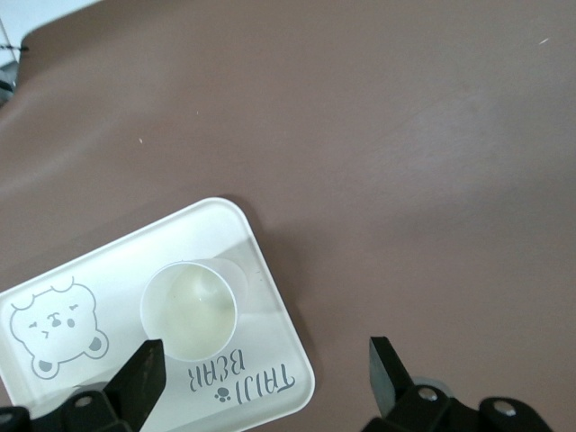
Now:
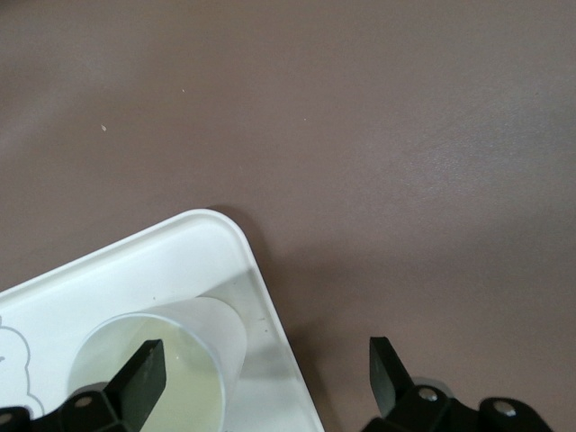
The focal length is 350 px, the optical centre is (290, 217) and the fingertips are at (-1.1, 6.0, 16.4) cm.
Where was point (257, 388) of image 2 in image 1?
[256, 319]
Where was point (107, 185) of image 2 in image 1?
[145, 182]
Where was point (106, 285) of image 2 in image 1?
[148, 253]
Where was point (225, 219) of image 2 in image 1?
[230, 203]
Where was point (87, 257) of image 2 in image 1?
[134, 234]
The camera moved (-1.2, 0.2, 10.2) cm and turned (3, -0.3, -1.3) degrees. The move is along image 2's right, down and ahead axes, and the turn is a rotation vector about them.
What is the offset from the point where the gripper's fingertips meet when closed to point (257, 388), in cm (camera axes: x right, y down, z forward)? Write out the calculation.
Same point in image 1: (256, 319)
Lens distortion: small
Without the rotation = (256, 319) rotated by (-3, 0.3, 1.3) degrees = (255, 338)
Parallax in y = 338 − 388 = -50 px
Pixels from centre = 338 − 217 = 121 px
Depth = (focal length × move down − pixels from centre × move ahead) ÷ parallax = (350 × 0.2 − 121 × 10.2) ÷ (-50) = (70 − 1234.2) ÷ (-50) = -1164.2 ÷ (-50) = 23.3 cm
Right of the camera = (x − centre x) × depth ÷ focal length = (257 − 290) × 23.3 ÷ 350 = -2.2 cm
Down from the camera = (y − centre y) × depth ÷ focal length = (388 − 217) × 23.3 ÷ 350 = 11.4 cm
Offset = (right, down, depth) − fingertips = (-2.2, 11.4, 23.3) − (-1.1, 6.0, 16.4) = (-1.1, 5.4, 6.9) cm
Between the fingers? no
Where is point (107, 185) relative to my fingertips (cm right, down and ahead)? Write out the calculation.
Same point in image 1: (145, 182)
Lens distortion: small
Without the rotation = (145, 182) rotated by (-3, 0.3, 1.3) degrees = (148, 197)
Parallax in x = 148 − 107 = 41 px
Pixels from centre = 148 − 290 = -142 px
Depth = (focal length × move right − pixels from centre × move ahead) ÷ parallax = (350 × (-1.2) − (-142) × 10.2) ÷ 41 = (-420 − (-1448.4)) ÷ 41 = 1028.4 ÷ 41 = 25.1 cm
Right of the camera = (x − centre x) × depth ÷ focal length = (107 − 290) × 25.1 ÷ 350 = -13.1 cm
Down from the camera = (y − centre y) × depth ÷ focal length = (185 − 217) × 25.1 ÷ 350 = -2.3 cm
Offset = (right, down, depth) − fingertips = (-13.1, -2.3, 25.1) − (-1.1, 6.0, 16.4) = (-12.0, -8.3, 8.7) cm
Between the fingers? no
